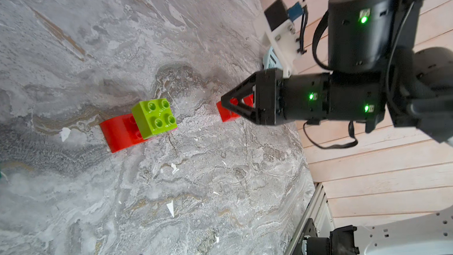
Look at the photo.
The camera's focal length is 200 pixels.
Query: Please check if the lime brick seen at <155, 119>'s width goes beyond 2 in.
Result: no
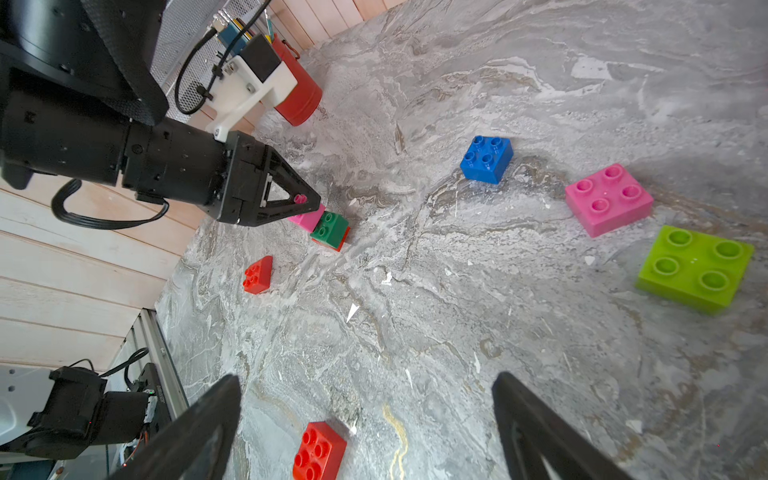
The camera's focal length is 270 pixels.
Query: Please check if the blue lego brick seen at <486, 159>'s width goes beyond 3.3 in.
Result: no
